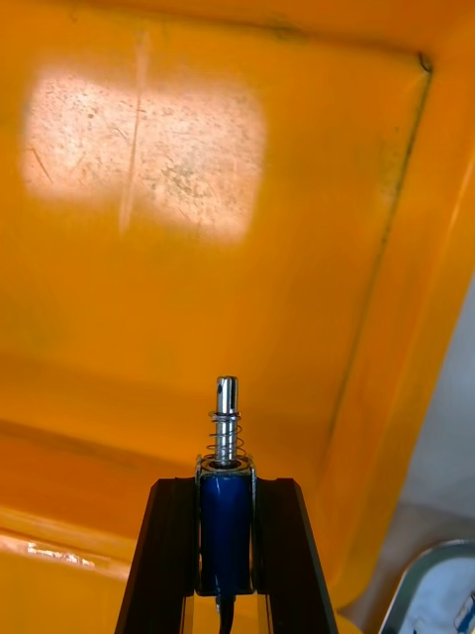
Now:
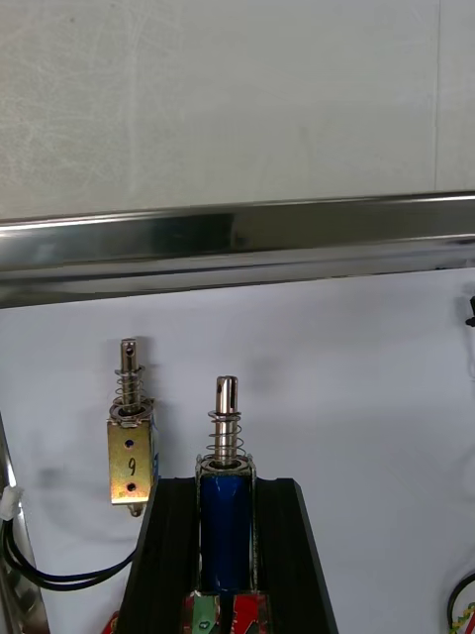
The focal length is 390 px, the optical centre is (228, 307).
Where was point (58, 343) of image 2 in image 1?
[458, 560]
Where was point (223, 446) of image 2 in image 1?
moved
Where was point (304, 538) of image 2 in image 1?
on the gripper
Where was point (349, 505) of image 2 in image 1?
out of view
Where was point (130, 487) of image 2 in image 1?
out of view
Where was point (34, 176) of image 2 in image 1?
out of view
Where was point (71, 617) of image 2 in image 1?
out of view
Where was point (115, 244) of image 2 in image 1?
out of view
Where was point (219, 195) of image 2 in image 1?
out of view
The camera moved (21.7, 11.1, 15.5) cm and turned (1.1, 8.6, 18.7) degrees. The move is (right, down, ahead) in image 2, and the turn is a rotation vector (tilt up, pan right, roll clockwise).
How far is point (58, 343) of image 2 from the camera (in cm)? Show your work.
Same point in image 1: (458, 560)
Lens distortion: small
Corrected for the turn = (458, 560) rotated by (-1.1, -8.6, -18.7) degrees = (450, 477)
Disparity in x = 450 - 58 = 392 px
Pixels from centre = 450 - 228 = 222 px
Depth = (focal length × move right - pixels from centre × move ahead) / disparity = (390 × 21.7 - 222 × 15.5) / 392 = (8463 - 3441) / 392 = 5022 / 392 = 12.8 cm
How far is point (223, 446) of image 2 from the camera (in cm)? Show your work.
Same point in image 1: it moved, so can't triangulate
Estimated depth ≈ 9.8 cm
